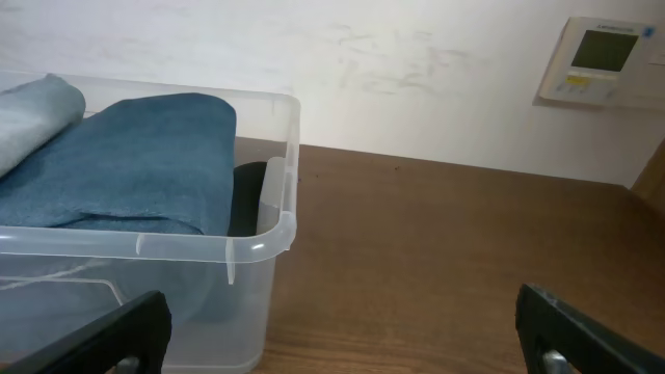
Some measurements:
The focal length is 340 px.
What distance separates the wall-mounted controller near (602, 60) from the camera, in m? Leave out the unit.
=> 0.504
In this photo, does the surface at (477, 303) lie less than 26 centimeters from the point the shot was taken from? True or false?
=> False.
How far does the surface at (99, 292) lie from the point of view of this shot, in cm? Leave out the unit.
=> 18.9
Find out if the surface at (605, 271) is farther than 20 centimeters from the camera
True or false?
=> True.
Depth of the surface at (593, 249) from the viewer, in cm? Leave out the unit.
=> 44.3
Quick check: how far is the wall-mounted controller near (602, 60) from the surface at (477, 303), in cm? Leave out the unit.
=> 43.9
